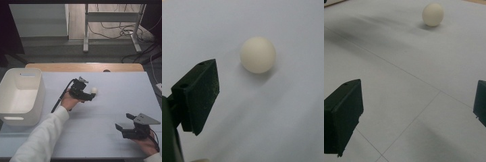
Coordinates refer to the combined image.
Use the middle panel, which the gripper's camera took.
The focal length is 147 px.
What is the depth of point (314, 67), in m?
0.188
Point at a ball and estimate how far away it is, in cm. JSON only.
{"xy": [258, 55], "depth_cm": 14.6}
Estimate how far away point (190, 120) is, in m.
0.075
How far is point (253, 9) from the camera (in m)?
0.222
